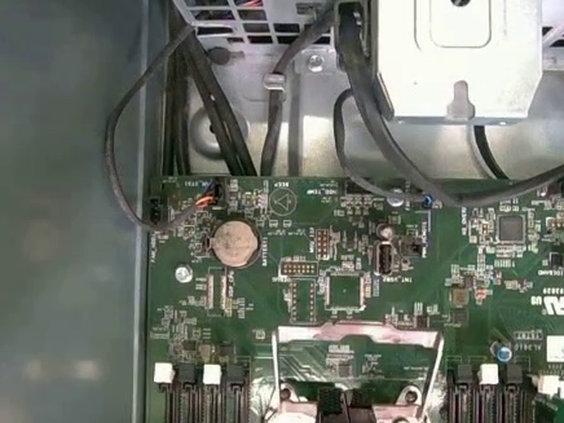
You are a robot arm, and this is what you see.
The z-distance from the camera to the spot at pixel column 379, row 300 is 226 millimeters.
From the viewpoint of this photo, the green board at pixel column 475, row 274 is 222 millimeters away.
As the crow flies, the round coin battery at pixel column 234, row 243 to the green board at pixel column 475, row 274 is 107 millimeters.
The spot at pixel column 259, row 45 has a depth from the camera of 241 millimeters.
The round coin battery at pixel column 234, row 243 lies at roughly 226 millimeters from the camera.
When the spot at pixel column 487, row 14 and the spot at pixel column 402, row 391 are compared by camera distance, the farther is the spot at pixel column 402, row 391.
